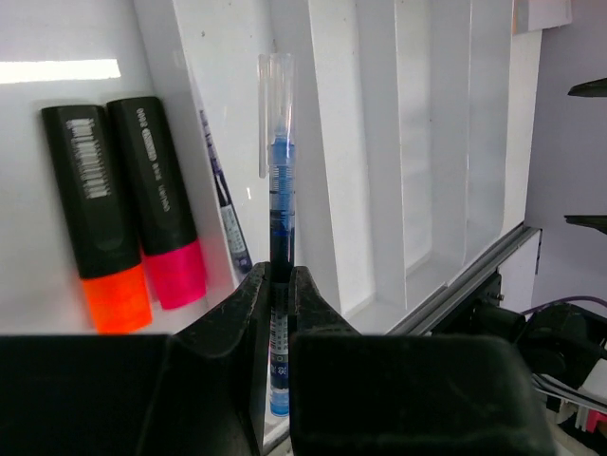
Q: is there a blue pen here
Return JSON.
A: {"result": true}
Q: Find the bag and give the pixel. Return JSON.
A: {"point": null}
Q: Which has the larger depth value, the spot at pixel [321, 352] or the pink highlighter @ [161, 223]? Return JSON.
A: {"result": "pink highlighter @ [161, 223]"}
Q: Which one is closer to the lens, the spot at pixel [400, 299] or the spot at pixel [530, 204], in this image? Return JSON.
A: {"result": "spot at pixel [400, 299]"}
